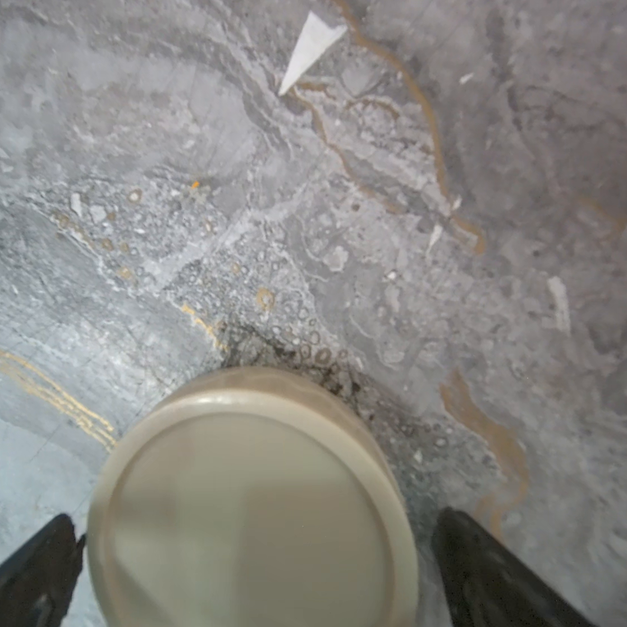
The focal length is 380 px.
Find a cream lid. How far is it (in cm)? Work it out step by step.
Position in the image: (252, 525)
Edges: (88, 515), (406, 515)
Size in the image = 406 − 88 = 318 px
True size ≈ 7.0 cm
Distance = focal length × true size / size in the image = 380 × 7.0 / 318 = 8.4 cm
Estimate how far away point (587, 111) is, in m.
0.086
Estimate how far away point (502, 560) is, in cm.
7.5
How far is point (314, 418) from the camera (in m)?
0.075
